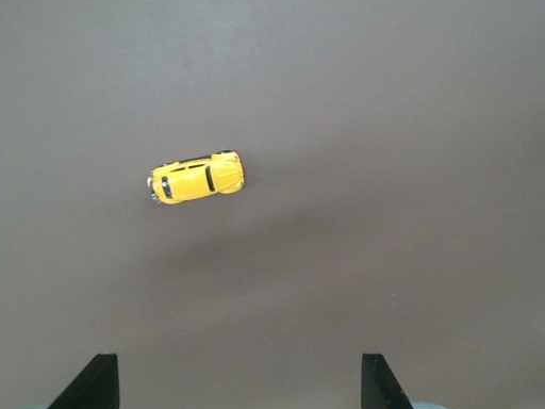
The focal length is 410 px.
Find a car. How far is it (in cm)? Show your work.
Position in the image: (197, 176)
Endpoints: (150, 189), (243, 168)
Size in pixels = sqrt((243 - 150)**2 + (189 - 168)**2) = 95 px
Physical size ~ 11.0 cm
Distance = focal length * physical size / size in pixels = 410 * 11.0 / 95 = 47.5 cm
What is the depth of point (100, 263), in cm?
51.2
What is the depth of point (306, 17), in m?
0.455
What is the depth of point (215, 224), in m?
0.511
